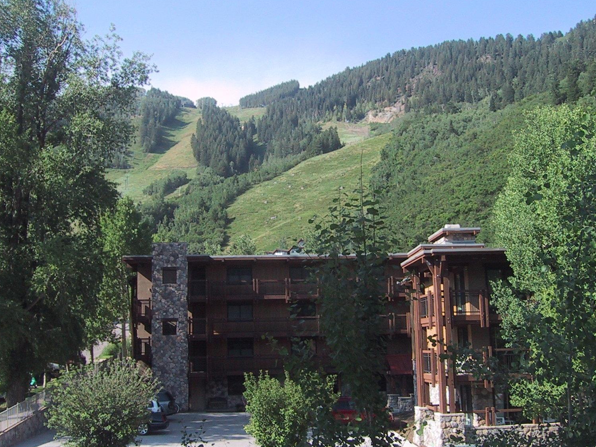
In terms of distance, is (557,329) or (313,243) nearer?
(557,329)

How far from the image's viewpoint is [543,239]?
84.9 ft

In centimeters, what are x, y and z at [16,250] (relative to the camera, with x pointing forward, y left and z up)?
(3184, 1384, -132)

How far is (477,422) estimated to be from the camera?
27142 millimetres

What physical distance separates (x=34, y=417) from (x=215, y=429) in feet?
28.1

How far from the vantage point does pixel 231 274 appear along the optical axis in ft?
148

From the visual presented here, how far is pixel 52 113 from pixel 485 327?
83.0 ft

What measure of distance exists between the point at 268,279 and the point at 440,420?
1921 cm

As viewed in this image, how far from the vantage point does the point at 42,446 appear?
2692 cm

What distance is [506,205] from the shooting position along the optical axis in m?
30.4

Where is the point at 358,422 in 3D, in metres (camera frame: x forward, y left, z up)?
(6.40, -0.60, -1.97)

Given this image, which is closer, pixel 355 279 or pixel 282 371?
pixel 355 279

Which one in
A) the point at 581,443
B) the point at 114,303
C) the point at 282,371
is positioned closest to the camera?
the point at 581,443

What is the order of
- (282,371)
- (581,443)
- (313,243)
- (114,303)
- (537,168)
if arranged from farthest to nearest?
(114,303), (282,371), (537,168), (313,243), (581,443)

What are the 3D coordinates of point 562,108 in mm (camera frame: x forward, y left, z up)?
(31424, -12802, 5569)

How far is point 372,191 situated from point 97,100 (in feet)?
102

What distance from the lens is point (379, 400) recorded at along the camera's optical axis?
255 inches

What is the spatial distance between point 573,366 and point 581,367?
924mm

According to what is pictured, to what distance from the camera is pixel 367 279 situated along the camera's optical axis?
21.9 feet

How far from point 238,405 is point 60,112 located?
21942mm

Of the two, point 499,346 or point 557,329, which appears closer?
point 557,329

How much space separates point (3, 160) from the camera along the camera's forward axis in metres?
30.2

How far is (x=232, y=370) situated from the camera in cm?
4348
